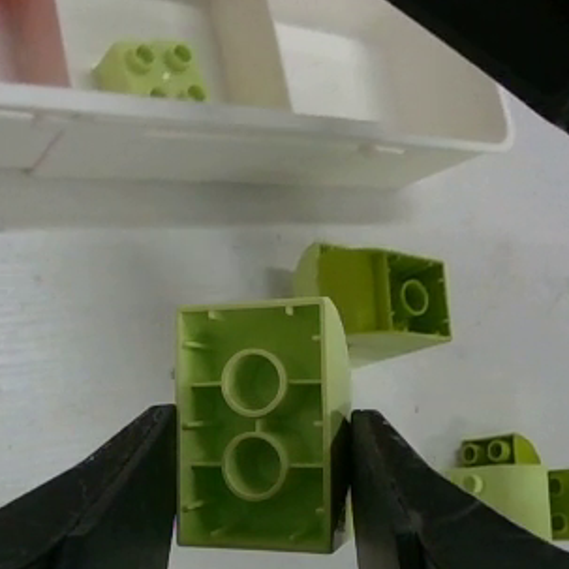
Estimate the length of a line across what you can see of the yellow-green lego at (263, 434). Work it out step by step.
Actual size ≈ 4.9 cm
Edge pixels: (263, 301), (263, 549)
Size in the image = 549 - 301 = 248 px
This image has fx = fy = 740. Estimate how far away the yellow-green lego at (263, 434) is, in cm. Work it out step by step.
Distance from the camera = focal length × actual size / size in the image = 740 × 4.9 / 248 = 14.6 cm
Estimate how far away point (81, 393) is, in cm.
25.1
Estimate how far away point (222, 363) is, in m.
0.154
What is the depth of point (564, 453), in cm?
39.9
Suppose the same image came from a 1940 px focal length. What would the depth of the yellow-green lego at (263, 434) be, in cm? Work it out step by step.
Distance from the camera = focal length × actual size / size in the image = 1940 × 4.9 / 248 = 38.3 cm
